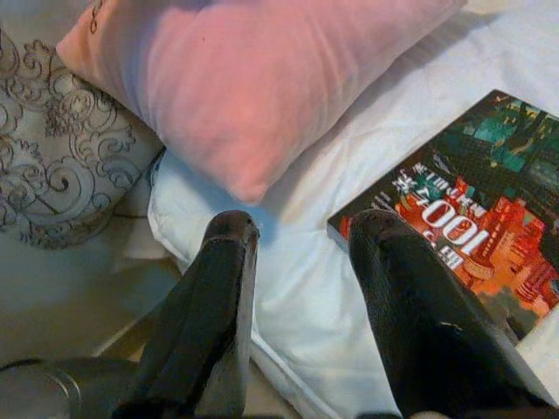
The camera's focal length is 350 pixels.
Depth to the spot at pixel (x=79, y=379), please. 36.2 centimeters
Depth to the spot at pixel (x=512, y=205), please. 25.5 centimeters
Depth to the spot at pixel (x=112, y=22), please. 28.2 centimeters
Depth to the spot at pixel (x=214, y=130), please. 24.7 centimeters
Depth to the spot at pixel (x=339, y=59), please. 26.8 centimeters
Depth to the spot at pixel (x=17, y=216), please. 34.1 centimeters
